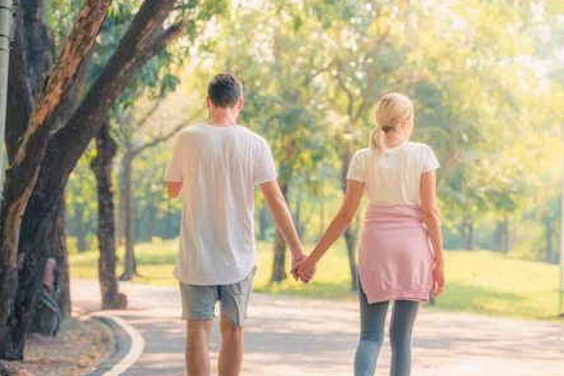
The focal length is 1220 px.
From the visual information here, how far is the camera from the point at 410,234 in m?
6.81

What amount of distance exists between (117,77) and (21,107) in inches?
53.2

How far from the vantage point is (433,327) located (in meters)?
17.7

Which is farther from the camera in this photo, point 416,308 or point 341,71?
point 341,71

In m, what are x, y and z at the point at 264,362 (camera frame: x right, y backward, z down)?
(-0.18, -12.18, 1.74)

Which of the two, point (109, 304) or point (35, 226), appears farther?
point (109, 304)

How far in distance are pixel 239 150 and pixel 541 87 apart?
26.8 meters

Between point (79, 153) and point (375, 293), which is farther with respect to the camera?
point (79, 153)

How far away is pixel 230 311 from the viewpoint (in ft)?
22.4

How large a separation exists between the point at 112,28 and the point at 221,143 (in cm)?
1286

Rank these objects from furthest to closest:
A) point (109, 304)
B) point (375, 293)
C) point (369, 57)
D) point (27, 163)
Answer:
1. point (369, 57)
2. point (109, 304)
3. point (27, 163)
4. point (375, 293)

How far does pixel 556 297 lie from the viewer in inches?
1485

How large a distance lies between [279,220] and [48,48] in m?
7.64

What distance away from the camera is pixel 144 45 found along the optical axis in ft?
37.1

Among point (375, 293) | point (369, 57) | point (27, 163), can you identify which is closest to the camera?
point (375, 293)

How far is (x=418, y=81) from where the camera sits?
107ft

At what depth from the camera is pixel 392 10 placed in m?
30.9

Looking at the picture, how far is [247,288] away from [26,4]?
6962mm

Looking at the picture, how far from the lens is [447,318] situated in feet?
65.9

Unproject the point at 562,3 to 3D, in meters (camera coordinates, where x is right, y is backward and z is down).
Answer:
(6.55, -28.58, -4.33)

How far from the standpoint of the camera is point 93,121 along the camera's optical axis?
11.3m

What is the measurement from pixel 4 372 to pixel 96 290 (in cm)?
2067

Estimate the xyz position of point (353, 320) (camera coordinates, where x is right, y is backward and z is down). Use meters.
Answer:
(1.14, -19.36, 2.10)
